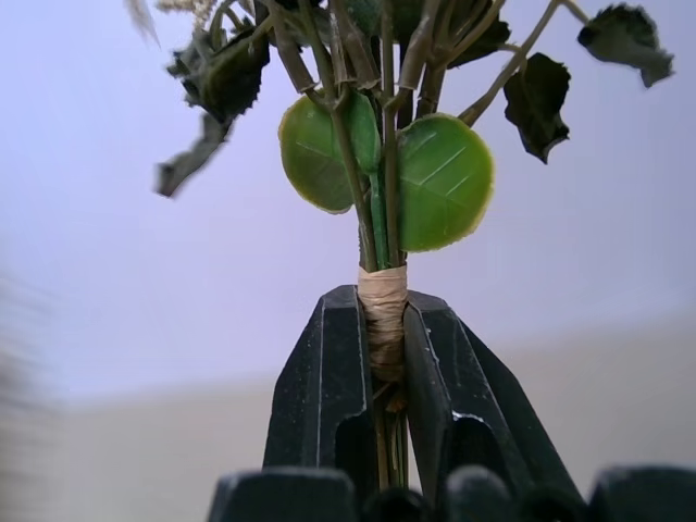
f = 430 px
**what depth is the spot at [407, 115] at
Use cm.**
8.9 centimetres

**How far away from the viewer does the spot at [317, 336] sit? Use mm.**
77 millimetres

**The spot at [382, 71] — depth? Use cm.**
8.4 centimetres

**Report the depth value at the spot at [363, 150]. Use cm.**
8.6 centimetres

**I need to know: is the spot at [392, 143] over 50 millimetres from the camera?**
Yep

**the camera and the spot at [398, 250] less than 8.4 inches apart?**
Yep

